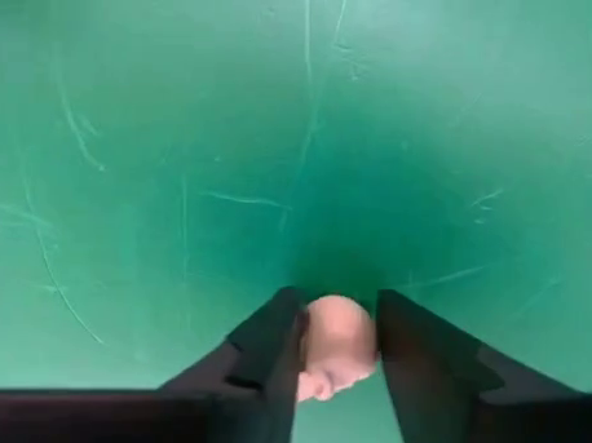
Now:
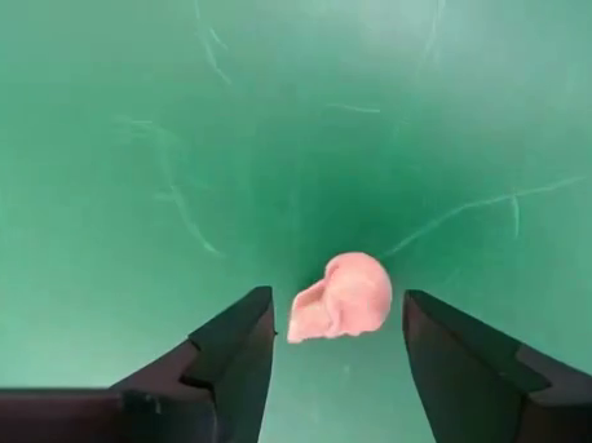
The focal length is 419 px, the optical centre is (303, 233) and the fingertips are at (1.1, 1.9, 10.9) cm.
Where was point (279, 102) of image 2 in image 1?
[160, 191]
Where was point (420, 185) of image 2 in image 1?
[315, 274]
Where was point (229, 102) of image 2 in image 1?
[107, 191]
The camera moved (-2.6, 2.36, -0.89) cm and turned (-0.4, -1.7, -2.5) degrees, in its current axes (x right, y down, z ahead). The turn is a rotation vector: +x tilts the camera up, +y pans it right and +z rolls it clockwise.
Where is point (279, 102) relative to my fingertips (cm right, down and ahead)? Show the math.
Same point in image 1: (160, 191)
Lens distortion: small
Without the rotation = (160, 191) rotated by (0.4, 1.7, 2.5) degrees = (176, 183)
Shift in x = 176 - 279 = -103 px
Pixels from centre = 176 - 303 = -127 px
Depth = (focal length × move right - pixels from centre × move ahead) / shift = (419 × (-2.6) - (-127) × (-0.89)) / (-103) = (-1089.4 - 113.03) / (-103) = -1202.43 / (-103) = 11.7 cm
Right of the camera = (x - centre x) × depth / focal length = (279 - 303) × 11.7 / 419 = -0.7 cm
Down from the camera = (y - centre y) × depth / focal length = (102 - 233) × 11.7 / 419 = -3.7 cm
From the fingertips = (right, down, depth) - fingertips = (-0.7, -3.7, 11.7) - (1.1, 1.9, 10.9) = (-1.8, -5.6, 0.8) cm
Between the fingers? no
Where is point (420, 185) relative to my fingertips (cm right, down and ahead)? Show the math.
Same point in image 1: (315, 274)
Lens distortion: small
Without the rotation = (315, 274) rotated by (0.4, 1.7, 2.5) degrees = (326, 272)
Shift in x = 326 - 420 = -94 px
Pixels from centre = 326 - 303 = 23 px
Depth = (focal length × move right - pixels from centre × move ahead) / shift = (419 × (-2.6) - 23 × (-0.89)) / (-94) = (-1089.4 - (-20.47)) / (-94) = -1068.93 / (-94) = 11.4 cm
Right of the camera = (x - centre x) × depth / focal length = (420 - 303) × 11.4 / 419 = 3.2 cm
Down from the camera = (y - centre y) × depth / focal length = (185 - 233) × 11.4 / 419 = -1.3 cm
From the fingertips = (right, down, depth) - fingertips = (3.2, -1.3, 11.4) - (1.1, 1.9, 10.9) = (2.1, -3.2, 0.5) cm
Between the fingers? no
